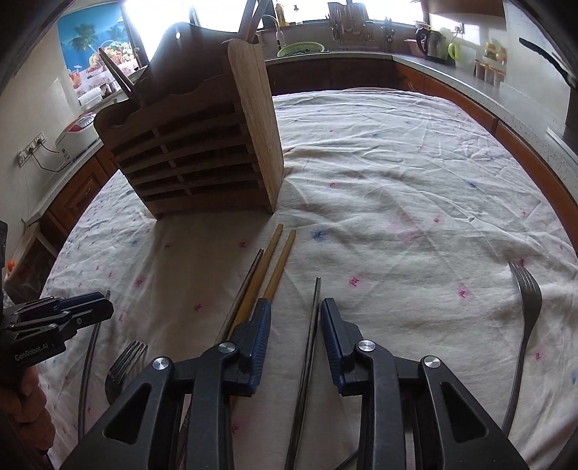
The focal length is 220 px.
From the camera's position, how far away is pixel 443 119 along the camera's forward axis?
0.265 m

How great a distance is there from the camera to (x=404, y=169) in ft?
0.625

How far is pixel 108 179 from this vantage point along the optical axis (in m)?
0.783

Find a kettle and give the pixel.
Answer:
[432, 42]

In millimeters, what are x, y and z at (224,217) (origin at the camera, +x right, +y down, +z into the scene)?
(-61, -27, 188)

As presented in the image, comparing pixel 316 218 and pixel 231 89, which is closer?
pixel 231 89

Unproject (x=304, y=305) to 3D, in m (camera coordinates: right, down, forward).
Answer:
(0.007, 0.034, 0.129)

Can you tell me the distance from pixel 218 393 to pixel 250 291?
86 mm

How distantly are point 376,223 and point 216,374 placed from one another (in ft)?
0.464

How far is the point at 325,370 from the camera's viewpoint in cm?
10.4

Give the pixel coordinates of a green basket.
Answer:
(300, 49)

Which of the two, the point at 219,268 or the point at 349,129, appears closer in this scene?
the point at 219,268

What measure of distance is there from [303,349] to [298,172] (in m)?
0.162

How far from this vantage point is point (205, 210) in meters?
0.197

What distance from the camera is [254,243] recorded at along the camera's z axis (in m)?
0.164

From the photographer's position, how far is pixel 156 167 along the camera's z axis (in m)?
0.155

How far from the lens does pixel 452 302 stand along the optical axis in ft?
0.360

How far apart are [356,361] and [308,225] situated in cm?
11.0
